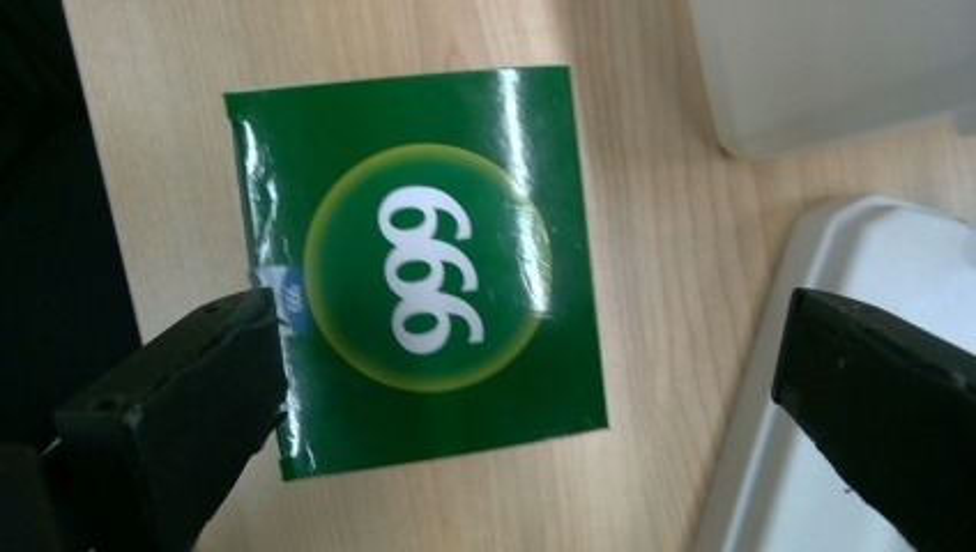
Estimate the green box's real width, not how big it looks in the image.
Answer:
about 7.0 centimetres
